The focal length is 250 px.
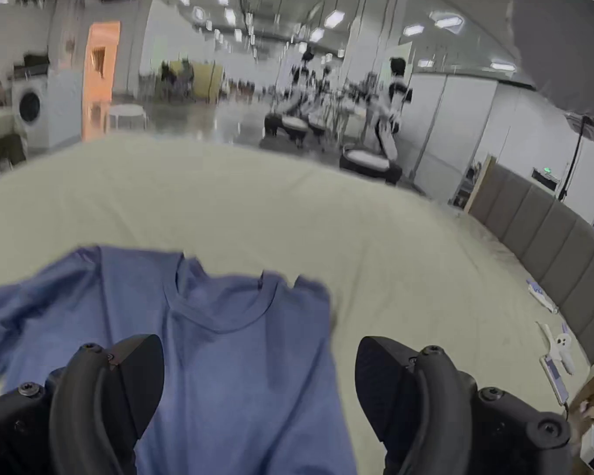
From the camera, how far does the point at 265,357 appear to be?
0.772 ft

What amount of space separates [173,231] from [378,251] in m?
0.419

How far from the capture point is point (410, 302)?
410 millimetres

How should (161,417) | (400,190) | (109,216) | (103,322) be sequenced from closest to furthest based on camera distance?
(161,417) → (103,322) → (109,216) → (400,190)

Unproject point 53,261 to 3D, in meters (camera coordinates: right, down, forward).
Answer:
(-0.340, 0.039, 0.231)

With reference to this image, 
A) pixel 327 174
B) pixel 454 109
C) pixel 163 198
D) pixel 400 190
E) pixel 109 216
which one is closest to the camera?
pixel 109 216

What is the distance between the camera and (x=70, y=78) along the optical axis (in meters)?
1.285

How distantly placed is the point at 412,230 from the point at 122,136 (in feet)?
3.680

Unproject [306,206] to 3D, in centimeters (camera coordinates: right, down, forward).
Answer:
(2.5, -7.9, 62.9)

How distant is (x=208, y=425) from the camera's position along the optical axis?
6.43 inches

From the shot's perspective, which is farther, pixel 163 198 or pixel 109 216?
pixel 163 198

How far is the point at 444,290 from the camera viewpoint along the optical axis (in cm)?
48.0

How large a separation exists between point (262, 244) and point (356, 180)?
27.27 inches

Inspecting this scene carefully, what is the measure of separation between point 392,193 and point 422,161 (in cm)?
285.7

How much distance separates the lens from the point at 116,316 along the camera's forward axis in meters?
0.205

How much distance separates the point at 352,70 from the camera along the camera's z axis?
5.001 metres

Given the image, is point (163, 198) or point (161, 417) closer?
point (161, 417)

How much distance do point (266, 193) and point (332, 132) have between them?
4700mm

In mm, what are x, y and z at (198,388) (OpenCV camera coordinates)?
(-84, 140, 187)

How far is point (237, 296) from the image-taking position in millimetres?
295

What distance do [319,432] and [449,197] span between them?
3.240m

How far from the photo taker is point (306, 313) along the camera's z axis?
0.295m

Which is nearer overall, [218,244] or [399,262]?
[218,244]
